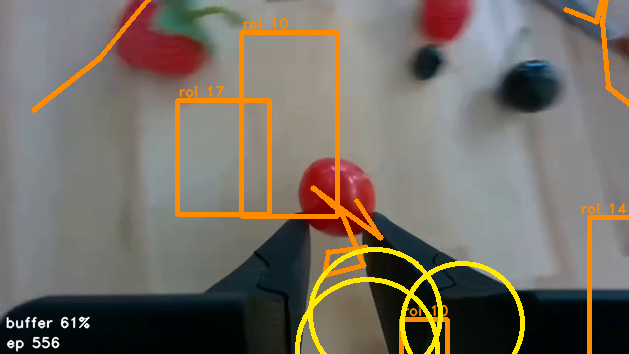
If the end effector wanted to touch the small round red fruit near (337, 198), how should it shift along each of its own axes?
0.3 centimeters to the left, then 1.7 centimeters up, then 1.2 centimeters back

